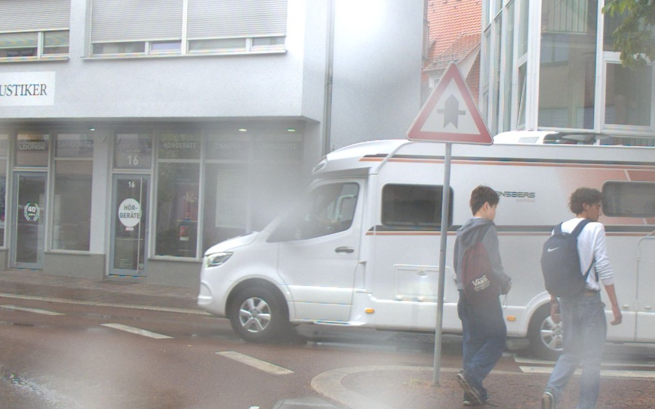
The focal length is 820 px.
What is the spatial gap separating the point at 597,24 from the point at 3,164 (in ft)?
65.2

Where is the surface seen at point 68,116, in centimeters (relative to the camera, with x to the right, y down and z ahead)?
(-545, -175, 1769)

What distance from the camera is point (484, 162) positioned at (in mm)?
10364

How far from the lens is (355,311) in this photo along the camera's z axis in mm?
10639

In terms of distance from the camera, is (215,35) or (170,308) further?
(215,35)

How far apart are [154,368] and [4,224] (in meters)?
13.0

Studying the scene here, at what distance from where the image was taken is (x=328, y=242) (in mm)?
10729

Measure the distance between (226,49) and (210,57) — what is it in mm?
350

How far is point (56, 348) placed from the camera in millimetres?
9785

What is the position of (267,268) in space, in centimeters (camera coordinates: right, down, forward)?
(-79, 80, 1084)

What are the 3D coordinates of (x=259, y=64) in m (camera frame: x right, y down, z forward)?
(-1.31, -2.59, 16.05)

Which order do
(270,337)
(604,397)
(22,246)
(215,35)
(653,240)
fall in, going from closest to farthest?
(604,397) < (653,240) < (270,337) < (215,35) < (22,246)

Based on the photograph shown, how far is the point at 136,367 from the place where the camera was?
28.0ft

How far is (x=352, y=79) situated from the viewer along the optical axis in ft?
59.5

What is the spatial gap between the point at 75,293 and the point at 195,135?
15.4 feet

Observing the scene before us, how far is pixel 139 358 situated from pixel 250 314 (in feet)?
6.85

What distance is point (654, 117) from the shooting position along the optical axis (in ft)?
52.3

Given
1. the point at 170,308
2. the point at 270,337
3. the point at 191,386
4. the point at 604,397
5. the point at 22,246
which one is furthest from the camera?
the point at 22,246

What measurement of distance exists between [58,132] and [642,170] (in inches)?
532

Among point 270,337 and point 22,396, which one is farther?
point 270,337

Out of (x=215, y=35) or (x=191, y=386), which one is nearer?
(x=191, y=386)

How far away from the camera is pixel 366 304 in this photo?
1066 cm

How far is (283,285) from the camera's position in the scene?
1111 centimetres
